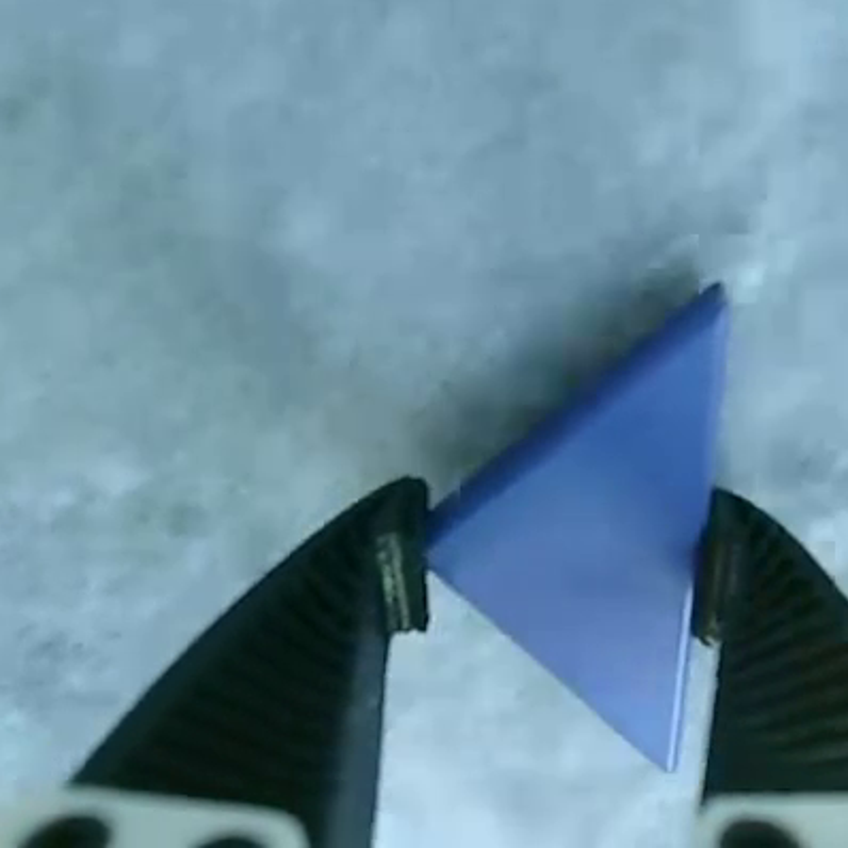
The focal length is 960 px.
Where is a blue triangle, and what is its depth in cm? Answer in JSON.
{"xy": [567, 540], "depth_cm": 11.0}
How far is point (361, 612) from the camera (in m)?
0.097
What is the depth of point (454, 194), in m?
0.104
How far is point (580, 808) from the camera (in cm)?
15.0
